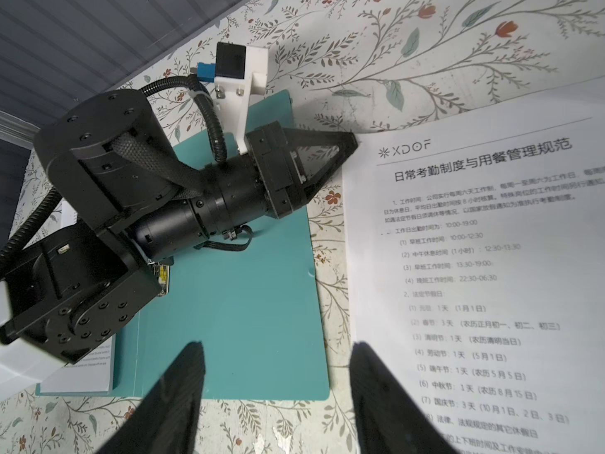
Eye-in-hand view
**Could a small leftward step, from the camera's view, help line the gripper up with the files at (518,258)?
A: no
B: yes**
A

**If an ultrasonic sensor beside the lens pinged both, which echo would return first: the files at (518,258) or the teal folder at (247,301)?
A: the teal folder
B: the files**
B

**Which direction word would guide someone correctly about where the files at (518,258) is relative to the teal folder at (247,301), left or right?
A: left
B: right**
B

